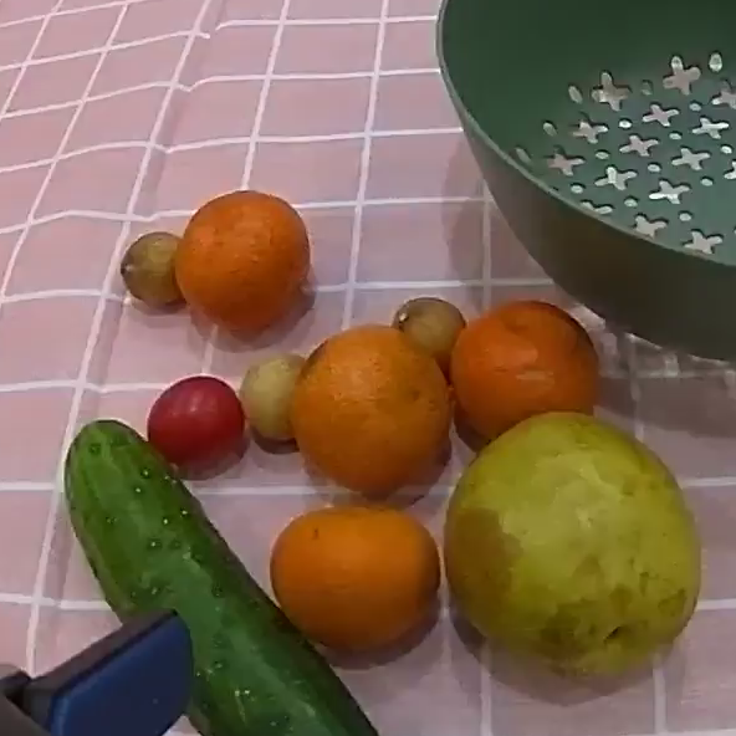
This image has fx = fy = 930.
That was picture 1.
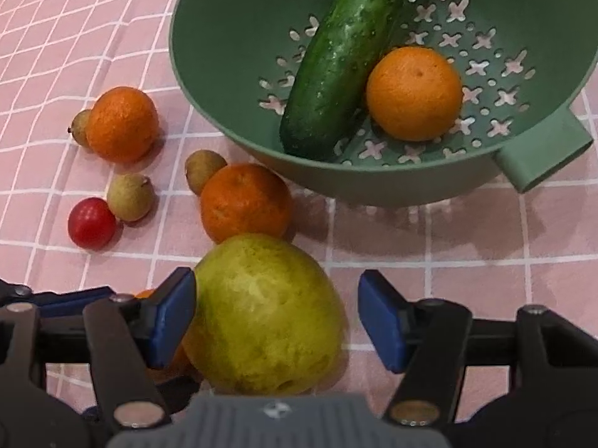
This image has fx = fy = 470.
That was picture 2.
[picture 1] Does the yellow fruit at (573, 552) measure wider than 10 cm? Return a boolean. False
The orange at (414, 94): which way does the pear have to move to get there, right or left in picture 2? right
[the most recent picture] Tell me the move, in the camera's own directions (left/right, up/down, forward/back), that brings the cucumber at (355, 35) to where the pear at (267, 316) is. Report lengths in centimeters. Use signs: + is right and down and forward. -4.1, 11.6, -6.6
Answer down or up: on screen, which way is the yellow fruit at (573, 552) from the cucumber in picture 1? up
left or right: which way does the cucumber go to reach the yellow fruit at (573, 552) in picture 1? right
